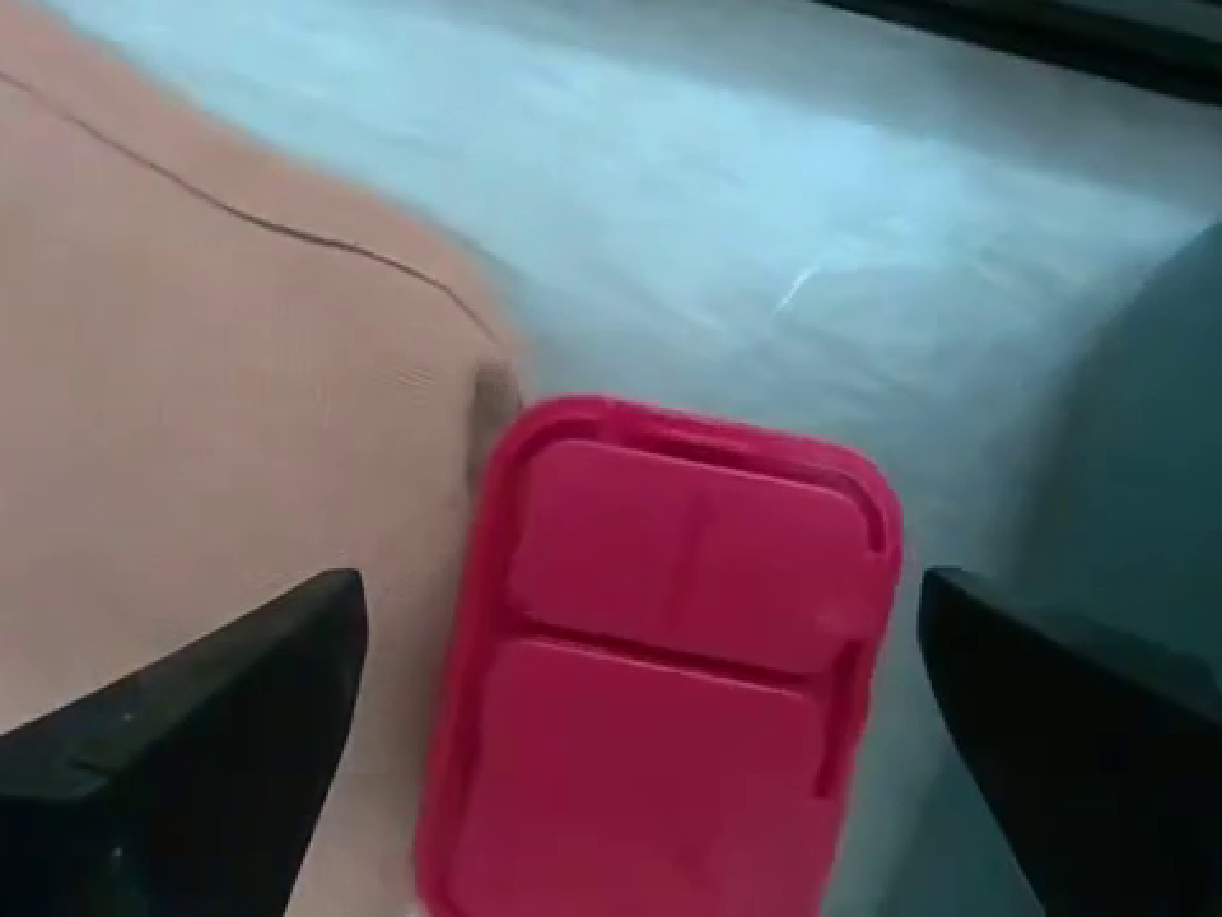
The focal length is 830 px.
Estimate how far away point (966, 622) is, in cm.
9.4
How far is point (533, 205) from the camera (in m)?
0.176
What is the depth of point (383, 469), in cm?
13.8
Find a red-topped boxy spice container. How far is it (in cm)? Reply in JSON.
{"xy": [653, 668], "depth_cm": 9.8}
